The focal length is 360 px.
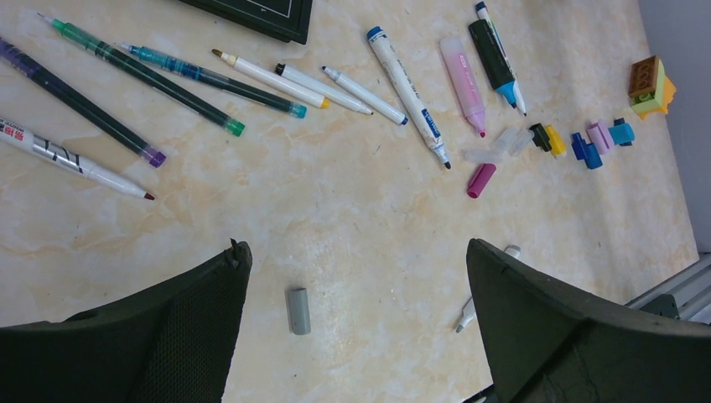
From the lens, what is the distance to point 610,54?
1.766 ft

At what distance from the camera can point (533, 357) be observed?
9.1 centimetres

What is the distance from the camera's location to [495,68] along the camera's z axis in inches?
14.95

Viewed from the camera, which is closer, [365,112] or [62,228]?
[62,228]

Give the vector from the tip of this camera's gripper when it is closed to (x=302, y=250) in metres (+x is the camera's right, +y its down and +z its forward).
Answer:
(-0.043, 0.016, 0.113)

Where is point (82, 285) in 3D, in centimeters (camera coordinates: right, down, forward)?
(-15.4, 4.7, 19.8)

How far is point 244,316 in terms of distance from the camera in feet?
0.78

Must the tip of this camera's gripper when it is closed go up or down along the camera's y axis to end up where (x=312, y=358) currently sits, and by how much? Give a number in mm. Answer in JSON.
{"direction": "down", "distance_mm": 92}

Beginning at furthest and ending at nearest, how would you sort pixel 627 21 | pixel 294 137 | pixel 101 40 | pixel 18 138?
pixel 627 21 > pixel 294 137 > pixel 101 40 > pixel 18 138

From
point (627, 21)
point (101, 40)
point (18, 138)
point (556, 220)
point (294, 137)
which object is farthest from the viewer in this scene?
point (627, 21)

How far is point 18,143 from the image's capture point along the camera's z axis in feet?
0.61

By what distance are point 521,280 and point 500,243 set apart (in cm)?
28.3

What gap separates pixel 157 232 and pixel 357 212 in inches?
5.53

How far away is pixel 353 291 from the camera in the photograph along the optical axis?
0.912 ft

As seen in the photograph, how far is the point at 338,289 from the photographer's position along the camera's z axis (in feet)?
0.89

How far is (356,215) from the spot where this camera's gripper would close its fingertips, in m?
0.14

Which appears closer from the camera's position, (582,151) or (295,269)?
(295,269)

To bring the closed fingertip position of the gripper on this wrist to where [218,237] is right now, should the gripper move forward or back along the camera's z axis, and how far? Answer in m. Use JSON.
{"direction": "forward", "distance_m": 0.087}

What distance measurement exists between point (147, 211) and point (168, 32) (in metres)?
0.12

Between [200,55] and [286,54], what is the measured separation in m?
0.06

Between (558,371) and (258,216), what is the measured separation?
0.681 ft

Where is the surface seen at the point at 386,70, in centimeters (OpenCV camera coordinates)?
(2.2, -11.6, 32.2)

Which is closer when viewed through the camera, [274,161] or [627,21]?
[274,161]

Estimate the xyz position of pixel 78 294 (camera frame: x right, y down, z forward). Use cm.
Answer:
(-15.6, 5.1, 19.7)

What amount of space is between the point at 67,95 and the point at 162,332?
0.625ft

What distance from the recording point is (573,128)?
1.512ft

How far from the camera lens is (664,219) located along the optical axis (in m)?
0.55
